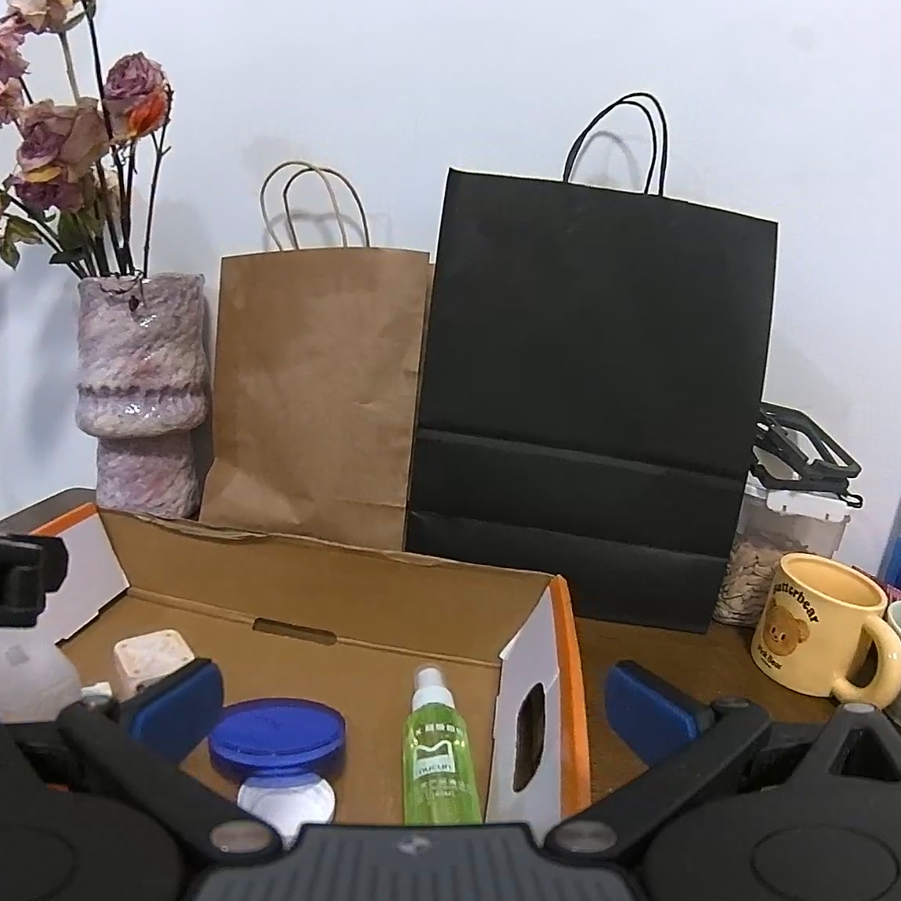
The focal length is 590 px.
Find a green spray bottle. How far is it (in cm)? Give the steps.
Location: (440, 754)
Edge pixels: (402, 746), (469, 746)
Span in the image = 469 - 402 = 67 px
Real span ≈ 3.1 cm
Distance from the camera = focal length × real span / span in the image = 590 × 3.1 / 67 = 27.3 cm
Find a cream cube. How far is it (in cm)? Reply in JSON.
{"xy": [155, 659], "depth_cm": 28.6}
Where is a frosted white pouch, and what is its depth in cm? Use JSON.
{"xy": [16, 671], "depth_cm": 18.6}
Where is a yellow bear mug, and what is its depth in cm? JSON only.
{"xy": [821, 632], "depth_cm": 33.6}
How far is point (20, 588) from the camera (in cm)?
11.0
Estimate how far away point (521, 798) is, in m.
0.222
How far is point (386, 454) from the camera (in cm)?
49.0
